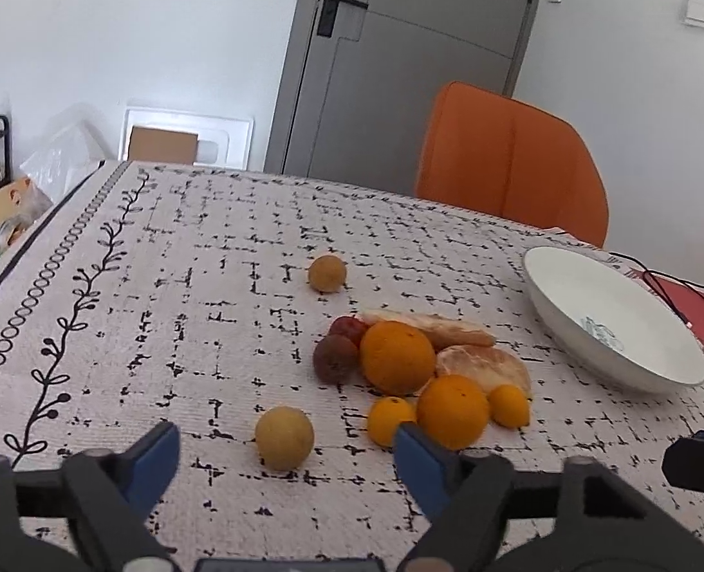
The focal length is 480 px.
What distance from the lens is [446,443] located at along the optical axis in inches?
8.96

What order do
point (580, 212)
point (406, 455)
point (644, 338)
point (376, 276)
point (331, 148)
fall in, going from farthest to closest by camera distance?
point (331, 148), point (580, 212), point (644, 338), point (376, 276), point (406, 455)

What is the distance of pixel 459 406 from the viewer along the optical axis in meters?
0.227

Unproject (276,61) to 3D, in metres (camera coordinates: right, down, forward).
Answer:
(-0.244, -0.792, 1.538)

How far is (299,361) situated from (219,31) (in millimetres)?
1548

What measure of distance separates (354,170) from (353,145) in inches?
3.81

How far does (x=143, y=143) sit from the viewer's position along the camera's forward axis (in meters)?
1.520

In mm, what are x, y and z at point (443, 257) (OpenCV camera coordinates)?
(86, -28, 445)

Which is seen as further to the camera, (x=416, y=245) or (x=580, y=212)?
(x=580, y=212)

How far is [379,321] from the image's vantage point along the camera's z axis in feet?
0.876

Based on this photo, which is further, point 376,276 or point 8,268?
point 376,276

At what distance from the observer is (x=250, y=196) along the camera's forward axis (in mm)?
458

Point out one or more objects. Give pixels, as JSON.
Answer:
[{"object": "small orange", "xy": [391, 420]}]

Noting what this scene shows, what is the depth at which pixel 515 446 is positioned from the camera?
0.253m

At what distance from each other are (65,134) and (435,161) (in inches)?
49.41

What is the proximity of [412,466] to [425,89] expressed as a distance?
1.770 m

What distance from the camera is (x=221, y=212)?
410 millimetres

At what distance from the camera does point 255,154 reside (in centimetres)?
169.4
